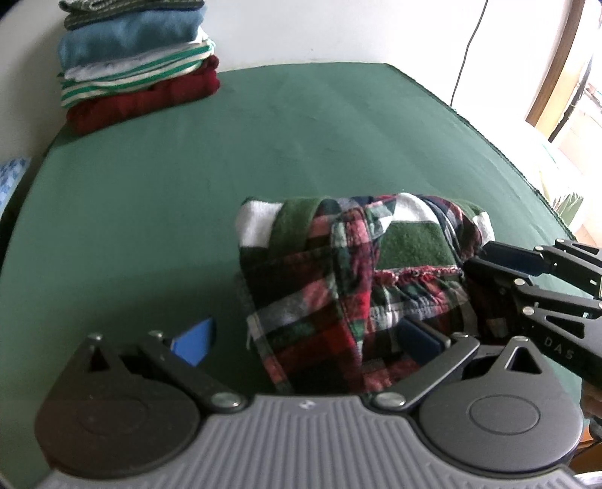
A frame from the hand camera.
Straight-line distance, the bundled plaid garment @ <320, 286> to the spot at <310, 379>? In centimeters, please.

4.4

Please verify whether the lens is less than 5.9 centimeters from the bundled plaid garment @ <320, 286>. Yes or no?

No.

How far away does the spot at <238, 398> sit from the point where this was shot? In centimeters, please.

6.1

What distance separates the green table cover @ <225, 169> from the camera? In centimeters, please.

29.2

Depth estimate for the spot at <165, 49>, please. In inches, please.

11.5

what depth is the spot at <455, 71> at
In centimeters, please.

66.4

